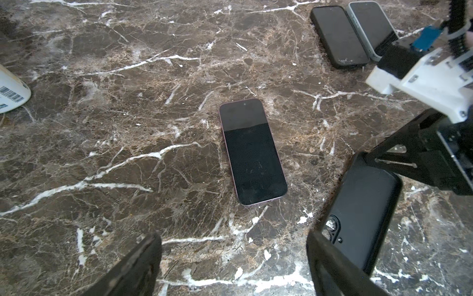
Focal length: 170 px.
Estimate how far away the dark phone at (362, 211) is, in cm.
22.2
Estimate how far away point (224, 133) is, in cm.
24.6
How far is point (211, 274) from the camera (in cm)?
19.4
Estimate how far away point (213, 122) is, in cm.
26.0
